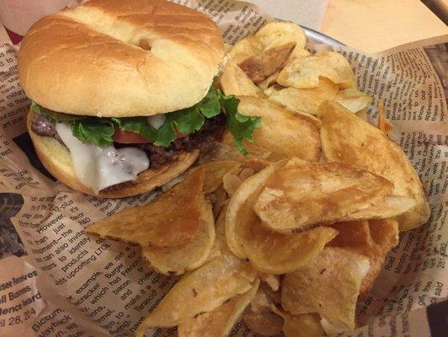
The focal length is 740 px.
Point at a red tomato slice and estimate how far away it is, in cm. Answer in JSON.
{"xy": [129, 137], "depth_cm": 40.0}
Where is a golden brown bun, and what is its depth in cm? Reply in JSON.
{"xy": [69, 177], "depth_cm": 41.0}
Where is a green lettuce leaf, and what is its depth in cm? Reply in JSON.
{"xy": [169, 126], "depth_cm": 40.1}
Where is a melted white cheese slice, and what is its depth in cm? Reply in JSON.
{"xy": [102, 161], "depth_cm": 40.3}
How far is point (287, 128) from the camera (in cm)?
41.2
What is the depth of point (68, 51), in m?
0.388
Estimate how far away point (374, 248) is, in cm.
35.2
